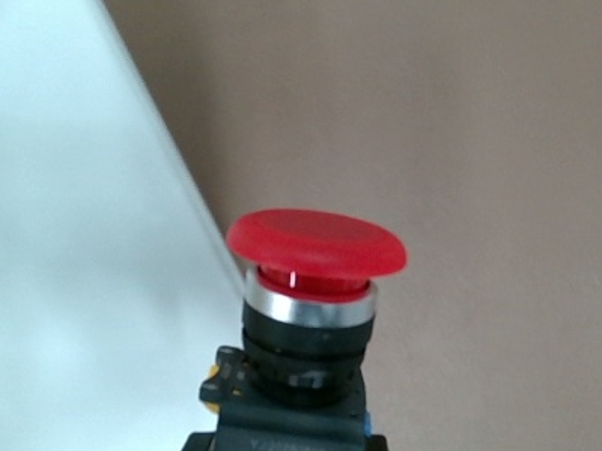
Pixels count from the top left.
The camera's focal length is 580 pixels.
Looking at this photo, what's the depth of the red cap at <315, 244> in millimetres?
122

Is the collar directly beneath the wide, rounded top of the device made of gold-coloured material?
No, the collar is silver-coloured.

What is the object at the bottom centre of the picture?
A push-button switch

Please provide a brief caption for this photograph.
Red mushroom-head push button on a black base

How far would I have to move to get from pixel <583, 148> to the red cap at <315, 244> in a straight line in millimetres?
346

